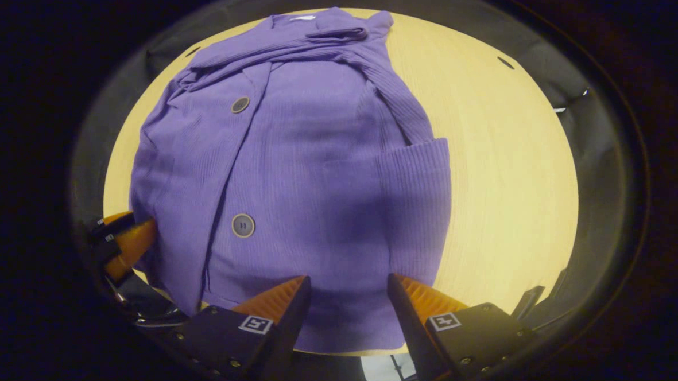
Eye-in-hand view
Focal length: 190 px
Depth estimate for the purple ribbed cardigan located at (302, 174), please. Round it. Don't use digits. fourteen centimetres
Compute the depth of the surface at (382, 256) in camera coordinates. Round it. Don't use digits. thirteen centimetres
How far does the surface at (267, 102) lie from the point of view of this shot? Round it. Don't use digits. fifteen centimetres
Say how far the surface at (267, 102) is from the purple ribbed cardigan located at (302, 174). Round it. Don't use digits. nine centimetres
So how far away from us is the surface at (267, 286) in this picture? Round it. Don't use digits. twelve centimetres
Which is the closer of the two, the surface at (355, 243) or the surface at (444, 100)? the surface at (355, 243)
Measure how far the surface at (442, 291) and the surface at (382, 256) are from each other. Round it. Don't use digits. eight centimetres
